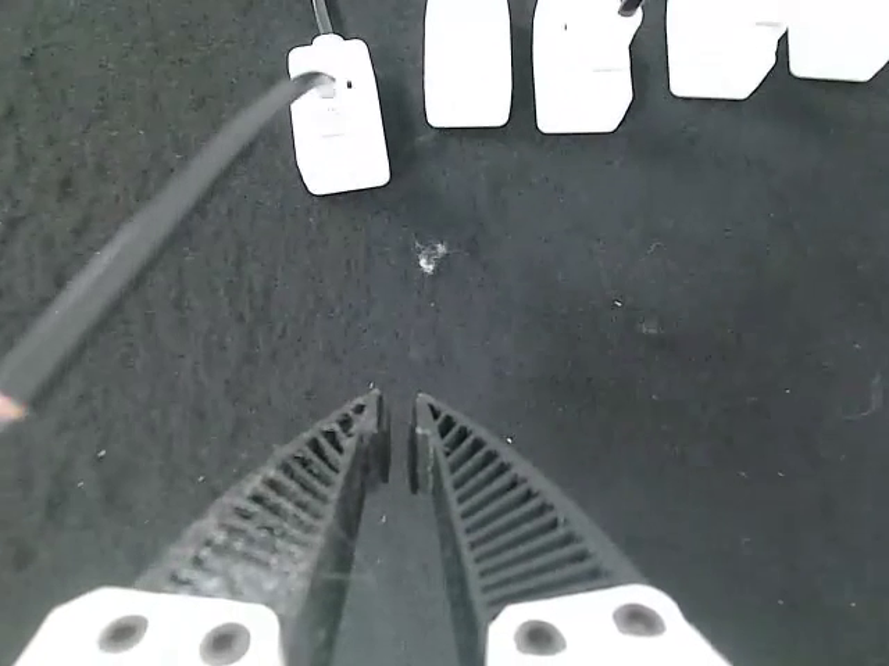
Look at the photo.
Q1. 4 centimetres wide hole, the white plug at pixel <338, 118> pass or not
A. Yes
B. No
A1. A.

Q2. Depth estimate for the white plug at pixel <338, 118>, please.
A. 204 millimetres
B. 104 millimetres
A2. A.

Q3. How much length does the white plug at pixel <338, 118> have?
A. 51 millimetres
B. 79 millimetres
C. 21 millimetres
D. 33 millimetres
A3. A.

